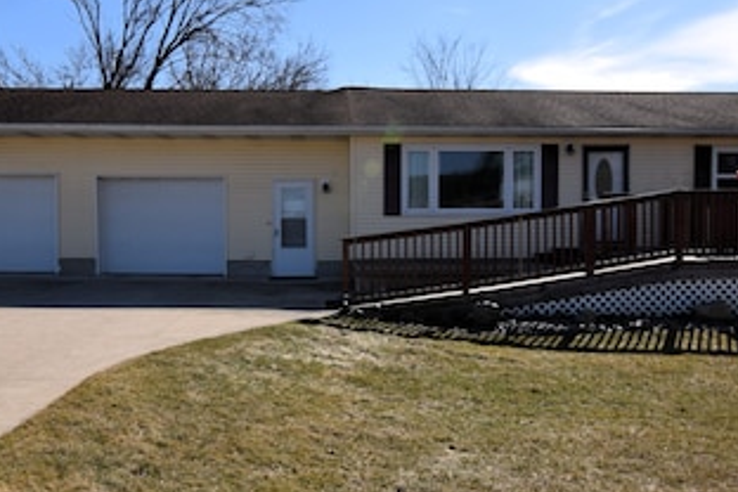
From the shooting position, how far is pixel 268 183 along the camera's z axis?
1386 centimetres

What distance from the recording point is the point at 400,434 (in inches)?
203

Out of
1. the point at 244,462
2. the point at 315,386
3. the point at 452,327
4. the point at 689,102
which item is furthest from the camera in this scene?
the point at 689,102

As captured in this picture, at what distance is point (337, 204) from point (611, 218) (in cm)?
498

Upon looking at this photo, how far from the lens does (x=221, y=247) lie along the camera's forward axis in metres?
14.0

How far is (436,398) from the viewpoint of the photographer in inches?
241

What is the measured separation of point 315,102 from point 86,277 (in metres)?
5.85

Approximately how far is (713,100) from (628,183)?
13.7 ft

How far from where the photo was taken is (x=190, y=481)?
4.08 meters

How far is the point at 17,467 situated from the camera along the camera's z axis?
13.2 ft

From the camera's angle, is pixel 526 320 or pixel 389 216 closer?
pixel 526 320

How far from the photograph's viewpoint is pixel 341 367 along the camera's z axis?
699 cm

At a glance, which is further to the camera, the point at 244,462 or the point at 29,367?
the point at 29,367

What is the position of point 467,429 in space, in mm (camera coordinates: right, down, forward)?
(700, 1328, 5343)

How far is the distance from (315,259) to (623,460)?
9.57 metres

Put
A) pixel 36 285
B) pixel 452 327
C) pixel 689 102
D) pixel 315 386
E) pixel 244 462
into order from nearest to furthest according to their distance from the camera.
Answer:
pixel 244 462
pixel 315 386
pixel 452 327
pixel 36 285
pixel 689 102

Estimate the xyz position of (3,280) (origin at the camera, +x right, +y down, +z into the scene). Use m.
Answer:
(-6.78, 0.63, 13.03)

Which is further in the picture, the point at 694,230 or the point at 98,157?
the point at 98,157

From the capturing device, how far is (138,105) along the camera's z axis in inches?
575

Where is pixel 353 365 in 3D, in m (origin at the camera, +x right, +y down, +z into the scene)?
(-0.17, 1.17, 7.13)

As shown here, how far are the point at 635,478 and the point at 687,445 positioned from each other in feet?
2.92

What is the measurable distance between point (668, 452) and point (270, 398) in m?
2.89

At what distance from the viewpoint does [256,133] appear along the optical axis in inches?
513
